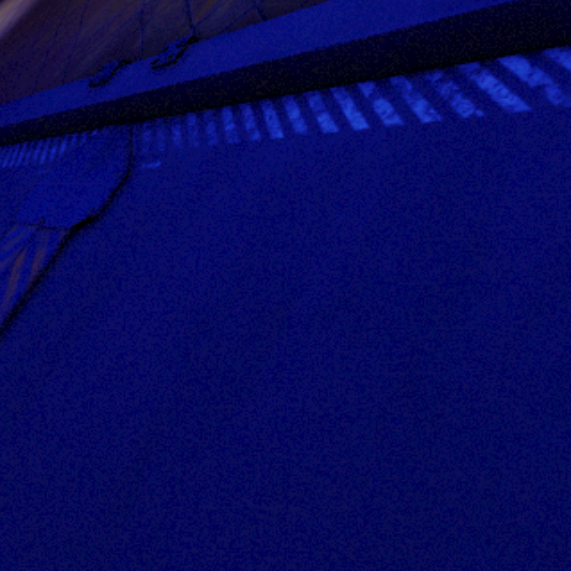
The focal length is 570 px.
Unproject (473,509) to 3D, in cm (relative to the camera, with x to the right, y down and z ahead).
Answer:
(36, 41, 117)

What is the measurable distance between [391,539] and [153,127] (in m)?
2.62

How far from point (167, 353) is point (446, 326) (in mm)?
1005

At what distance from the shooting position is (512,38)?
1697 mm

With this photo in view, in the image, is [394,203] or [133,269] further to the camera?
[133,269]

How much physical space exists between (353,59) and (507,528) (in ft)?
5.56

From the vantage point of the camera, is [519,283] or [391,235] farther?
[391,235]

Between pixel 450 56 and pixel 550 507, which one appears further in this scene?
pixel 450 56

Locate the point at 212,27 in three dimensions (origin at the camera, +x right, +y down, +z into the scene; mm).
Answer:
(-441, -1564, 3272)

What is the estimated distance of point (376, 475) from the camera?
133 centimetres

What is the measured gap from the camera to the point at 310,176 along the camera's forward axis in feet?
6.74

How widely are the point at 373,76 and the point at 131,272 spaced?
128cm

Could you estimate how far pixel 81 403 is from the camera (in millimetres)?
2170

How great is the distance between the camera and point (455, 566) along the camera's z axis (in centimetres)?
114

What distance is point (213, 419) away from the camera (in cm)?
172

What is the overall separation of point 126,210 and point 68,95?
186 cm

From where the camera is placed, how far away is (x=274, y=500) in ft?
4.80

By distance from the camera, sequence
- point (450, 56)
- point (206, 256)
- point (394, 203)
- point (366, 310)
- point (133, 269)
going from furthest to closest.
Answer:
point (133, 269) → point (206, 256) → point (450, 56) → point (394, 203) → point (366, 310)

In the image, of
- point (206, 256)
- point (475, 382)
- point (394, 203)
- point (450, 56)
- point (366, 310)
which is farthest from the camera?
point (206, 256)

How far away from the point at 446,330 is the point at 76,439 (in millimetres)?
1333

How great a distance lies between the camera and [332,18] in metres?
2.31

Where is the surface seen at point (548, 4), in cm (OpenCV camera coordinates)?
(80, -85, 157)

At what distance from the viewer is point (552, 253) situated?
1.31m
